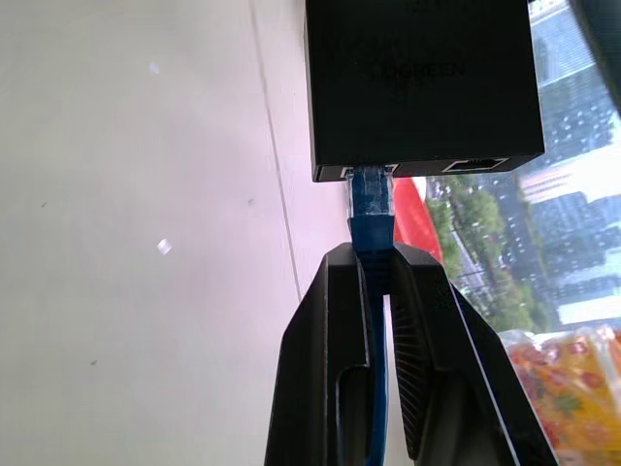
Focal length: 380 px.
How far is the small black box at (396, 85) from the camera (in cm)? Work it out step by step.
Actual span ~ 5.5 cm
Edges: (309, 91), (534, 77)
Apparent span = sqrt((534 - 309)**2 + (91 - 77)**2) = 225 px
Distance from the camera = focal length * actual span / apparent span = 380 * 5.5 / 225 = 9.3 cm
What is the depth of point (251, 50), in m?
0.343
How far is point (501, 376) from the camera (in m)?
0.061
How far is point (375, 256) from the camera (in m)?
0.092
